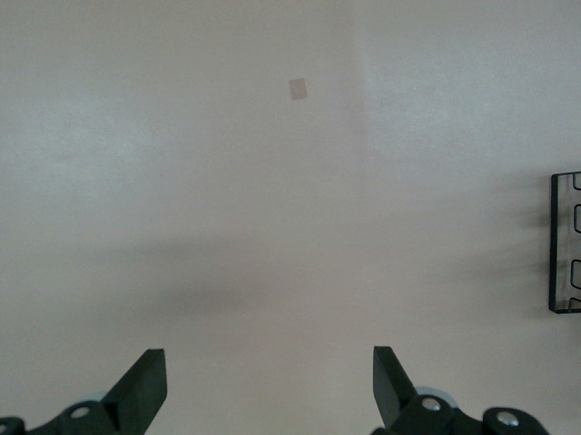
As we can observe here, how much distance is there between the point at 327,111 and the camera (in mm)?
537

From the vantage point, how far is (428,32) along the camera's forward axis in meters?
0.516

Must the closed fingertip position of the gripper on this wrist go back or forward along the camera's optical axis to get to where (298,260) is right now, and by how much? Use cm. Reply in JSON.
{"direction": "forward", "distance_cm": 40.7}

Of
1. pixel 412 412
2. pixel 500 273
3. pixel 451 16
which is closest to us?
pixel 412 412

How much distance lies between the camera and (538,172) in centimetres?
54.1

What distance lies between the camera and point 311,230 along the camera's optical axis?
0.564 metres

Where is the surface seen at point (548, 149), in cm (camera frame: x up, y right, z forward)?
(11.1, 39.2, 53.5)

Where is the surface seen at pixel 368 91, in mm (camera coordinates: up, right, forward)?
(198, 113, 530)

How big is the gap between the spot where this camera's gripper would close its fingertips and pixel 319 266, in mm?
411

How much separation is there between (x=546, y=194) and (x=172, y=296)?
623mm

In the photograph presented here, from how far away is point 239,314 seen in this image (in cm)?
58.8

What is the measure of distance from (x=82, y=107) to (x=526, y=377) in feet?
2.788

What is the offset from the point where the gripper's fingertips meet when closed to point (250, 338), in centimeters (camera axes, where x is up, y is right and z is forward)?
(-13.6, -6.3, 42.9)

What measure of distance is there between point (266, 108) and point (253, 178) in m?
0.109

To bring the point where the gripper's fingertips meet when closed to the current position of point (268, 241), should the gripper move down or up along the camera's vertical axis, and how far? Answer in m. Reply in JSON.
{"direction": "up", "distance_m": 0.030}

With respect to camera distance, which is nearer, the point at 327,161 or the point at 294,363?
the point at 327,161

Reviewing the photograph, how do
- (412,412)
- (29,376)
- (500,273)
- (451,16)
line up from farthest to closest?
(29,376) → (500,273) → (451,16) → (412,412)

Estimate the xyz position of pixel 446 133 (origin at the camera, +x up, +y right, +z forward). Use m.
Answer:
(0.135, 0.234, 0.536)

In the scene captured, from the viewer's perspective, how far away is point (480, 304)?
22.59 inches

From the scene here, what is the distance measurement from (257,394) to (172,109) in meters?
0.496

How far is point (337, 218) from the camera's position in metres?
0.560

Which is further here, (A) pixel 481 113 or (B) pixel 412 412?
(A) pixel 481 113

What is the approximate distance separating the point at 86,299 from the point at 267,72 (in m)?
0.478

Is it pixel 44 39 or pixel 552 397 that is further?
pixel 552 397

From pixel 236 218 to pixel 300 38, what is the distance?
0.291 metres

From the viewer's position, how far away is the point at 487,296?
57.2 cm

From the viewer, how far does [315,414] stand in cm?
61.0
